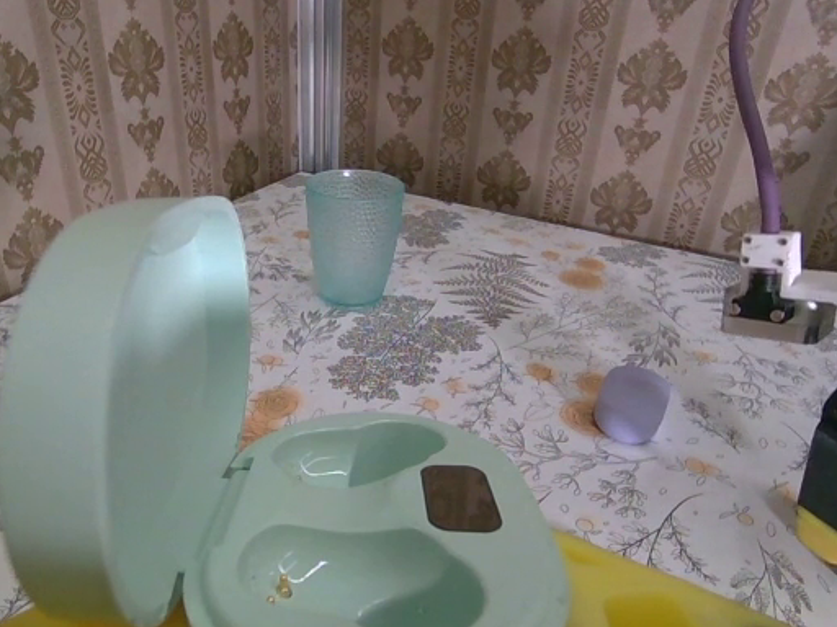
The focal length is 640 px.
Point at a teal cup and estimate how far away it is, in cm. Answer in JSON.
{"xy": [353, 206], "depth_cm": 46.3}
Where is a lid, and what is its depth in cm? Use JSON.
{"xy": [172, 369], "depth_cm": 8.2}
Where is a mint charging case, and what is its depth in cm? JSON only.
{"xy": [365, 570], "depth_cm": 6.9}
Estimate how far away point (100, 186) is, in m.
0.587
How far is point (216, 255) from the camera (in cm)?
8.8
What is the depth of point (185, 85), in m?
0.649
